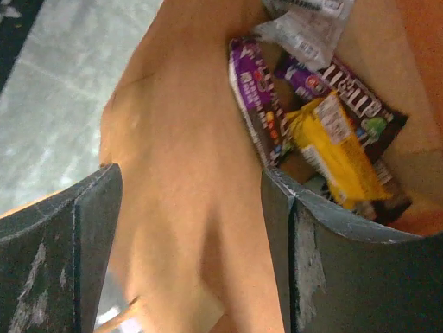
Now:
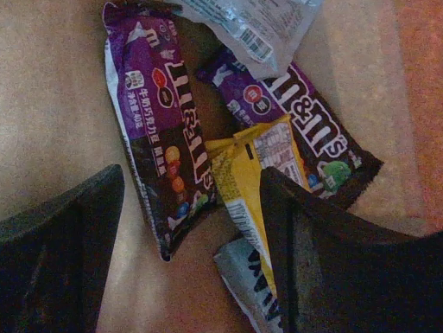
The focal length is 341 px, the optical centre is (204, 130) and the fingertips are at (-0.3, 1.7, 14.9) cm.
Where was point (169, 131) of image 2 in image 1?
[266, 104]
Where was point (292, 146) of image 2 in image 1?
[340, 110]
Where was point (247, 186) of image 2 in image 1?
[314, 136]
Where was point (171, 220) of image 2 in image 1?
[273, 154]
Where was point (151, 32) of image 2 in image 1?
[249, 51]
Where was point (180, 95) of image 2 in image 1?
[268, 85]
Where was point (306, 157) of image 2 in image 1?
[353, 118]
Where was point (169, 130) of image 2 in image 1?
[266, 103]
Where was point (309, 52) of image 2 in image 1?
[346, 48]
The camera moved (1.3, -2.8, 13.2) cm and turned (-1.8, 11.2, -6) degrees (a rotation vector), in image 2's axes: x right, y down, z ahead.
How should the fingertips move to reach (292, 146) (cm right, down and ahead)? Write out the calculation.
In image 1: (340, 110)
Lens distortion: small
With the camera's turn undone = (340, 110) rotated by (1.8, -11.2, 6) degrees = (270, 111)
Disparity in y = 111 - 146 = -35 px
Pixels from centre = 111 - 130 = -19 px
Depth = (focal length * move down - pixels from centre * move ahead) / disparity = (341 * (-2.8) - (-19) * 13.2) / (-35) = (-954.8 - (-250.8)) / (-35) = -704 / (-35) = 20.1 cm
Right of the camera = (x - centre x) * depth / focal length = (292 - 204) * 20.1 / 341 = 5.2 cm
Down from the camera = (y - centre y) * depth / focal length = (146 - 130) * 20.1 / 341 = 0.9 cm
From the fingertips = (right, down, depth) - fingertips = (5.2, 0.9, 20.1) - (-0.3, 1.7, 14.9) = (5.5, -0.8, 5.2) cm
Between the fingers? no
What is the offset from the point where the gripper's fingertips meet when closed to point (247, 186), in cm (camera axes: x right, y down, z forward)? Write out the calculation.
In image 1: (314, 136)
Lens distortion: small
With the camera's turn undone = (314, 136) rotated by (1.8, -11.2, 6) degrees = (243, 133)
Disparity in y = 133 - 186 = -53 px
Pixels from centre = 133 - 130 = 3 px
Depth = (focal length * move down - pixels from centre * move ahead) / disparity = (341 * (-2.8) - 3 * 13.2) / (-53) = (-954.8 - 39.6) / (-53) = -994.4 / (-53) = 18.8 cm
Right of the camera = (x - centre x) * depth / focal length = (247 - 204) * 18.8 / 341 = 2.4 cm
Down from the camera = (y - centre y) * depth / focal length = (186 - 130) * 18.8 / 341 = 3.1 cm
From the fingertips = (right, down, depth) - fingertips = (2.4, 3.1, 18.8) - (-0.3, 1.7, 14.9) = (2.7, 1.4, 3.9) cm
Between the fingers? no
